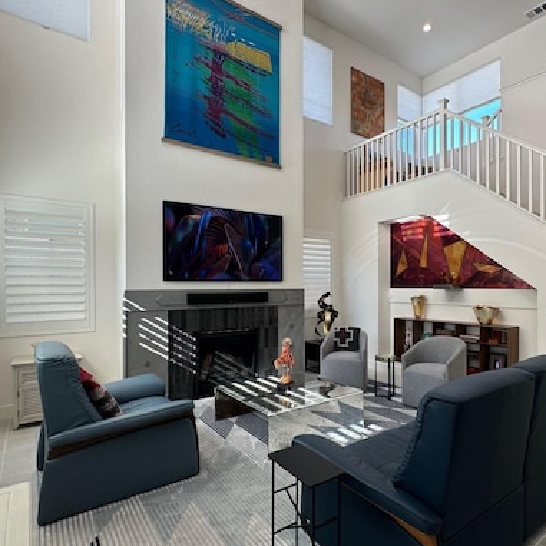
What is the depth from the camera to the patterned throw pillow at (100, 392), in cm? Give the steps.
Edges: (79, 366), (117, 415)
Physical span across the view: about 40.9 cm
Span in the image = sqrt((117 - 79)^2 + (415 - 366)^2) = 62 px
Focal length: about 380 px
Distance = focal length * physical span / span in the image = 380 * 40.9 / 62 = 250.7 cm
